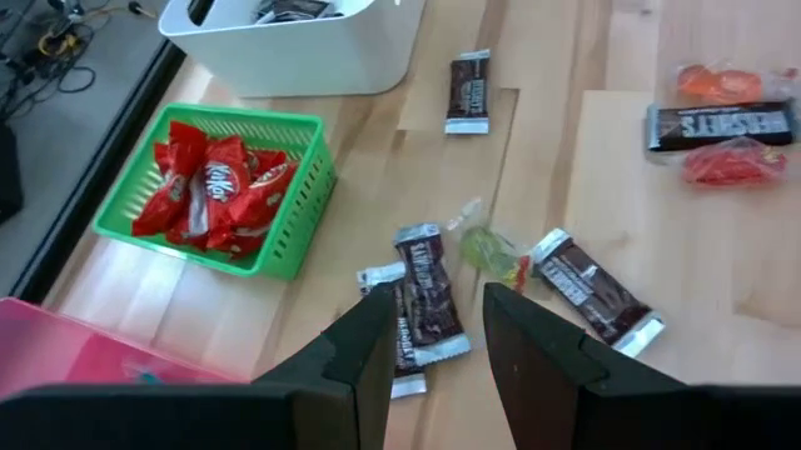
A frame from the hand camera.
Would shoving the red wrapper at 163,210 leftward bring it closer to the middle of the picture? -> no
Would a gripper nudging the green basket at 270,130 straight to the image's vertical midline push it left or right? -> right
